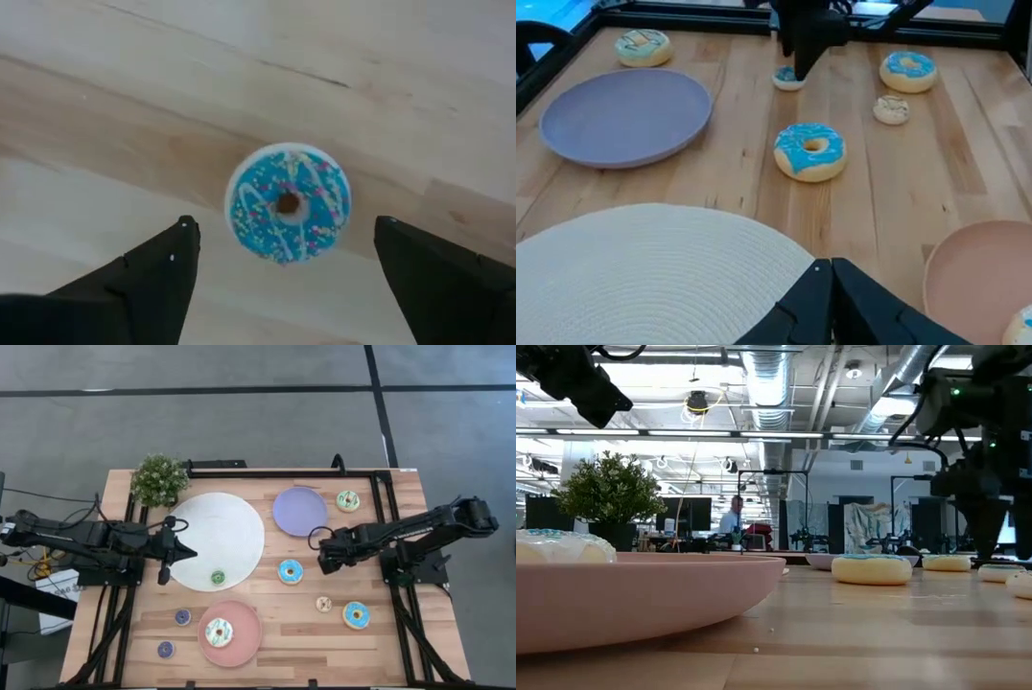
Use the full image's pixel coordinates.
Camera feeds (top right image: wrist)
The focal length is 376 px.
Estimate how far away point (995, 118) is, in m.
0.519
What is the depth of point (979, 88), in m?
0.571
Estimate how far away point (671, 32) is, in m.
0.651
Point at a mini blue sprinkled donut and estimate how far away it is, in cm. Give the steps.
Pixel: (790, 79)
Opposite edges: (776, 70), (796, 89)
Size in pixels = sqrt((796 - 776)^2 + (89 - 70)^2) = 28 px
True size: about 4.1 cm
Distance from the camera = focal length * true size / size in pixels = 376 * 4.1 / 28 = 55.1 cm
